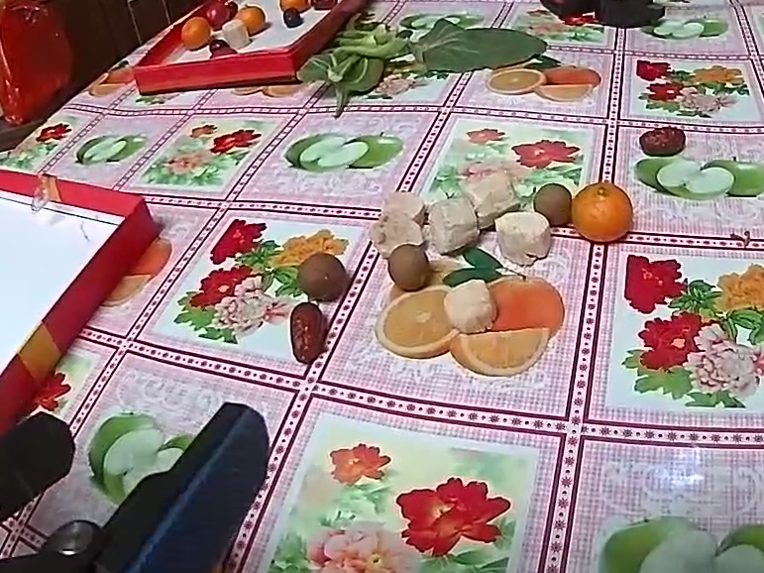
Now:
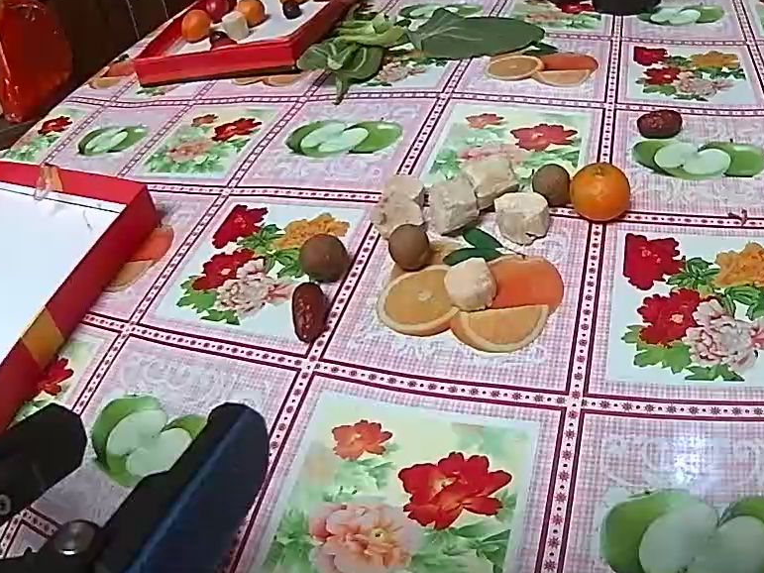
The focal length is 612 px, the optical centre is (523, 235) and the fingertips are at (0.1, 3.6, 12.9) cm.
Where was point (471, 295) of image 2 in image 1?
[471, 317]
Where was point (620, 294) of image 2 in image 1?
[622, 318]
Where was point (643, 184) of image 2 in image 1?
[645, 204]
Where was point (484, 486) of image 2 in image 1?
[482, 512]
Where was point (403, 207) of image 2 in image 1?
[403, 226]
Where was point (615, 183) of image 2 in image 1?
[617, 203]
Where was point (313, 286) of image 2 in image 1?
[311, 305]
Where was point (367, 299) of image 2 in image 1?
[366, 320]
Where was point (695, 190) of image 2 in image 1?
[697, 211]
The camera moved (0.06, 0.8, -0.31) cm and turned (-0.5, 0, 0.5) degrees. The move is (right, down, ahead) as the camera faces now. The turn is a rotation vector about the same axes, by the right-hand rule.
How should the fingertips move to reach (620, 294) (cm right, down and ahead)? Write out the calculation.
Match in image 1: (622, 318)
Lens distortion: small
With the camera's turn undone = (622, 318) rotated by (0.5, 0, -0.5) degrees = (623, 312)
Shift in y = 312 - 294 = 18 px
Pixels from centre = 312 - 235 = 77 px
Depth = (focal length * move down - pixels from centre * move ahead) / shift = (612 * 0.8 - 77 * (-0.31)) / 18 = (489.6 - (-23.87)) / 18 = 513.47 / 18 = 28.5 cm
Right of the camera = (x - centre x) * depth / focal length = (620 - 523) * 28.5 / 612 = 4.5 cm
Down from the camera = (y - centre y) * depth / focal length = (294 - 235) * 28.5 / 612 = 2.7 cm
Offset = (right, down, depth) - fingertips = (4.5, 2.7, 28.5) - (0.1, 3.6, 12.9) = (4.4, -0.9, 15.6) cm
Between the fingers? no
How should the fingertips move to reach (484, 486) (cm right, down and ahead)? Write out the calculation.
Match in image 1: (482, 512)
Lens distortion: too large to triangulate
Estimated depth ≈ 22.2 cm
Right of the camera ≈ -1.5 cm
Down from the camera ≈ 9.7 cm
Offset = (right, down, depth) - fingertips = (-1.5, 9.7, 22.2) - (0.1, 3.6, 12.9) = (-1.6, 6.1, 9.3) cm
Between the fingers? no
